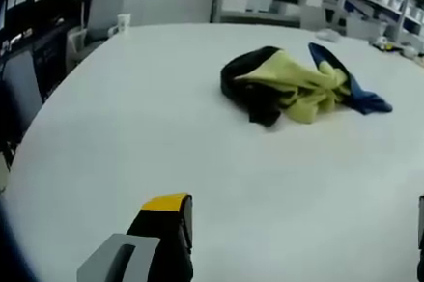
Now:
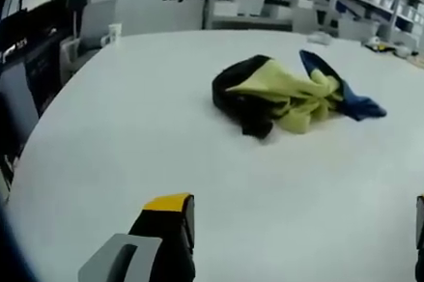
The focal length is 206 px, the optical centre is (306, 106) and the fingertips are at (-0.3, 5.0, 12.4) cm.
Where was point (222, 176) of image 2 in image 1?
[227, 162]
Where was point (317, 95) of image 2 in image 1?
[324, 86]
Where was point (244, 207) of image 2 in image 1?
[248, 194]
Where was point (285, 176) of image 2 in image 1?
[290, 164]
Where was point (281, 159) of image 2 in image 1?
[287, 150]
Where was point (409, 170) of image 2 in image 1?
[414, 167]
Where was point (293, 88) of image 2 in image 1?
[301, 78]
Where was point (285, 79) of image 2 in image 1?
[293, 69]
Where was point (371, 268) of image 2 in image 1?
[374, 263]
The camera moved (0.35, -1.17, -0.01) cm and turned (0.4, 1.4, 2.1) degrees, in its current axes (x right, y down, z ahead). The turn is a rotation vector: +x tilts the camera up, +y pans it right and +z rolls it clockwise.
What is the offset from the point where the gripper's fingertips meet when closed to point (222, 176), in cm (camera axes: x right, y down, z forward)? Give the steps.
Same point in image 1: (227, 162)
Lens distortion: too large to triangulate
Estimated depth ≈ 21.2 cm
Right of the camera ≈ -9.6 cm
Down from the camera ≈ 8.0 cm
From the fingertips = (right, down, depth) − fingertips = (-9.6, 8.0, 21.2) − (-0.3, 5.0, 12.4) = (-9.3, 3.0, 8.8) cm
Between the fingers? no
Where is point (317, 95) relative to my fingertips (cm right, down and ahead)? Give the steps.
Same point in image 1: (324, 86)
Lens distortion: small
Corrected for the turn = (324, 86) rotated by (-0.4, -1.4, -2.1) degrees = (318, 87)
Parallax in y = 87 − 95 = -8 px, too small to triangulate
Estimated depth ≈ 32.7 cm
Right of the camera ≈ 1.7 cm
Down from the camera ≈ -1.9 cm
From the fingertips = (right, down, depth) − fingertips = (1.7, -1.9, 32.7) − (-0.3, 5.0, 12.4) = (2.0, -6.9, 20.3) cm
Between the fingers? no
